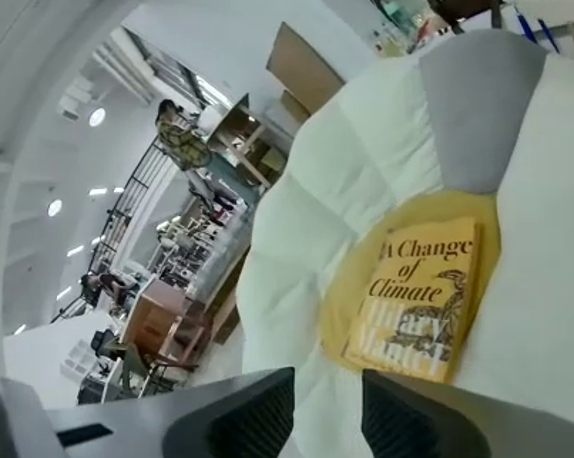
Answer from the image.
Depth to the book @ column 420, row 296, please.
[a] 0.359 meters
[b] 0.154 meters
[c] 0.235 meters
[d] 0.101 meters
c
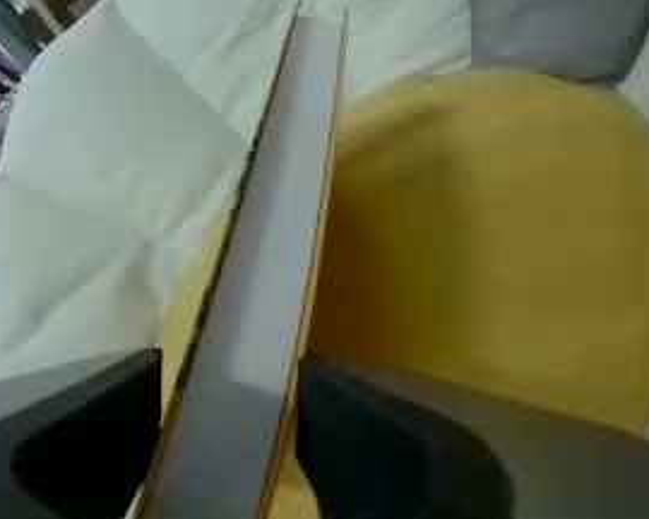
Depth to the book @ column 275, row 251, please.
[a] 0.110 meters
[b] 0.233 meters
a
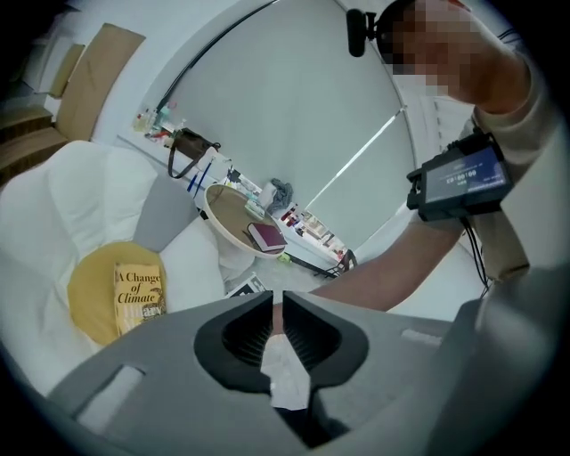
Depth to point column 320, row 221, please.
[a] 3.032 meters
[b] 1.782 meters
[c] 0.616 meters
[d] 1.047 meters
b
